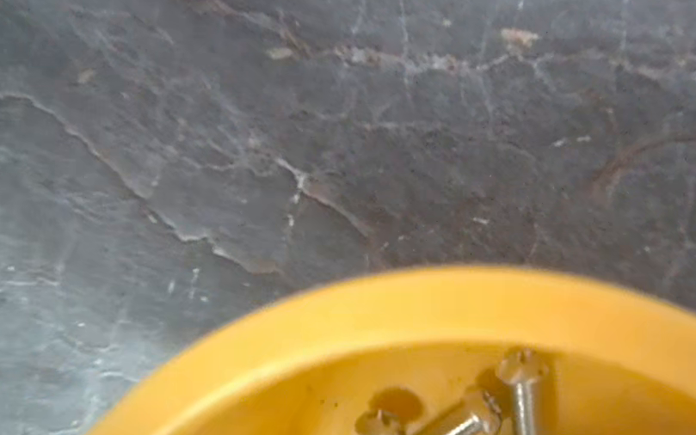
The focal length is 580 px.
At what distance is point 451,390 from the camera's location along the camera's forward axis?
0.106m

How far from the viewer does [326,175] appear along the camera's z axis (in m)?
0.119

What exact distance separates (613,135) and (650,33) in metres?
0.019

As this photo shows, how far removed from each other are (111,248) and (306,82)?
0.173 feet

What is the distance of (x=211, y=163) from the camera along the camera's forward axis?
0.126 m

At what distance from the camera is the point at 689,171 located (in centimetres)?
10.0

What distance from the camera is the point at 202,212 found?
0.127 metres

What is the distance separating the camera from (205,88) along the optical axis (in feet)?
0.415

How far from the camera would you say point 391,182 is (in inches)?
4.55

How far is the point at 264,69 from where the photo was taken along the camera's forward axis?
123 mm

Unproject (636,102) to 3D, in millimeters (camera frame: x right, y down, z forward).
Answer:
(55, -20, 103)

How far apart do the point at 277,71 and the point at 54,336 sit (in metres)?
0.071

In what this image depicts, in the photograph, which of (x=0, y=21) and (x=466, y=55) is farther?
(x=0, y=21)

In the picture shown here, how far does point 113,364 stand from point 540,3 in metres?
0.111

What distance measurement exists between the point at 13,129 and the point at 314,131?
65 millimetres

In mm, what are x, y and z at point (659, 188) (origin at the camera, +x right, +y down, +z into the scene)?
(59, -5, 101)

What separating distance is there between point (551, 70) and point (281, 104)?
54 millimetres

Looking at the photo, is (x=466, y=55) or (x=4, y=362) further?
(x=4, y=362)

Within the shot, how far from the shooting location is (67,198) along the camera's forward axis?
0.135 m

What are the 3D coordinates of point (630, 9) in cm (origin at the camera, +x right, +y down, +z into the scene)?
(5.3, -3.6, 10.3)

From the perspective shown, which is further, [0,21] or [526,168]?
[0,21]
